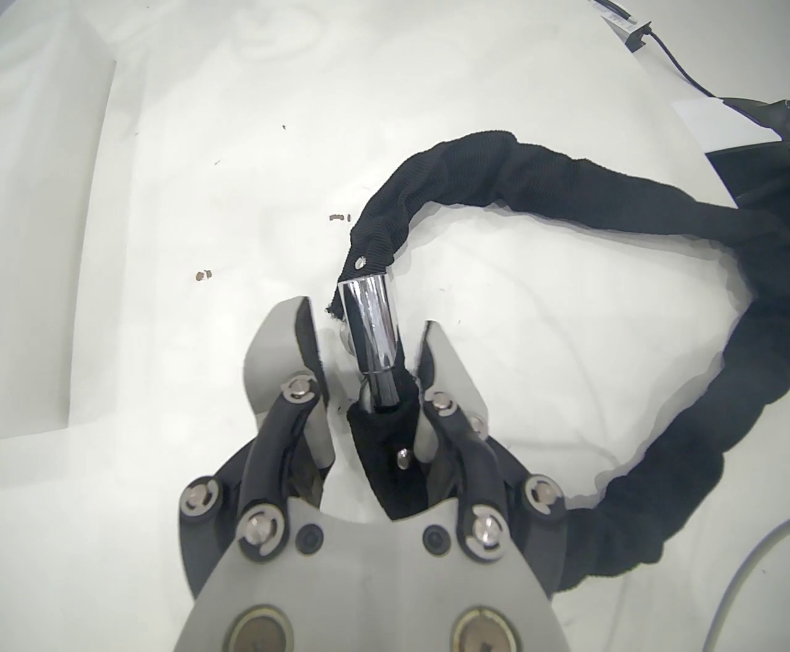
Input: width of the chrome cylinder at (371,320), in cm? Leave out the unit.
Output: 1.8
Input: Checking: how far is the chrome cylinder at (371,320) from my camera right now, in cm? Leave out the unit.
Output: 10.6
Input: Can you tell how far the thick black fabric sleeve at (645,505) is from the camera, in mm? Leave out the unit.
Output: 97
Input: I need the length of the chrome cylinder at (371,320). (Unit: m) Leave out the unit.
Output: 0.048
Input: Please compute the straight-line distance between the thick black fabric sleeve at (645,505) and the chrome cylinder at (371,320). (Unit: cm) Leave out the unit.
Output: 11.7
